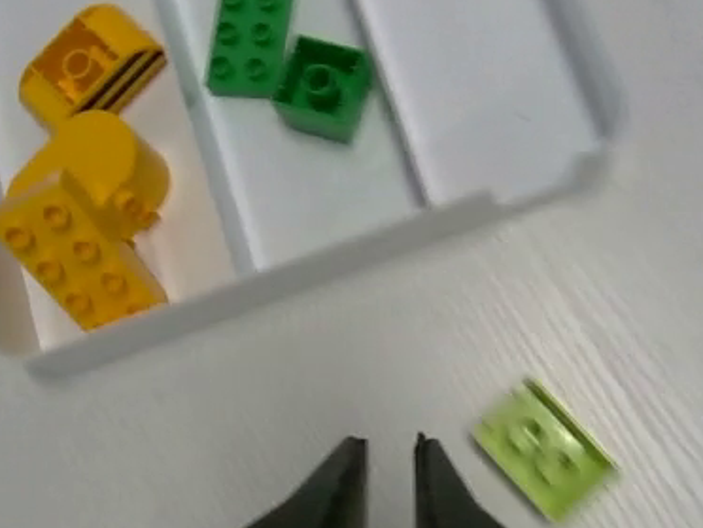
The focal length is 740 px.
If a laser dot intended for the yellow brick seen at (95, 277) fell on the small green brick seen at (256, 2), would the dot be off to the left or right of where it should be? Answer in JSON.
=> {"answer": "right"}
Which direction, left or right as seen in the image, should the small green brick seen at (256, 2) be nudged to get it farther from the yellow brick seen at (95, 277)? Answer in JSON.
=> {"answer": "right"}
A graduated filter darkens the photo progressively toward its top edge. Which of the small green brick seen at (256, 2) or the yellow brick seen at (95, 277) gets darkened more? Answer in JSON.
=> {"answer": "the small green brick"}
